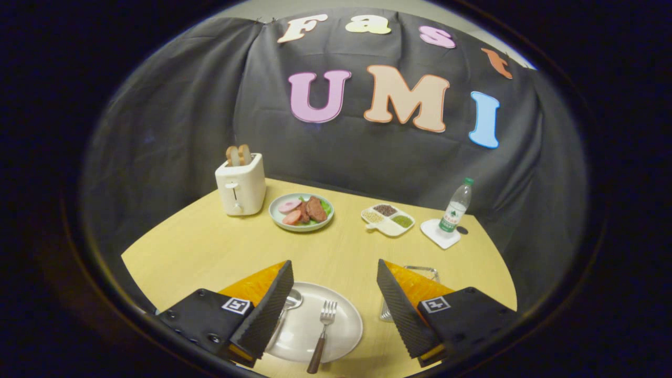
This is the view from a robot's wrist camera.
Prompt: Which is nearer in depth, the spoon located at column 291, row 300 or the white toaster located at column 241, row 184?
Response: The spoon.

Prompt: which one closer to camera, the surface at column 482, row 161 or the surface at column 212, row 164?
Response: The surface at column 482, row 161.

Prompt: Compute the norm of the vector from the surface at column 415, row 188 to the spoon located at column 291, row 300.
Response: 647 millimetres.

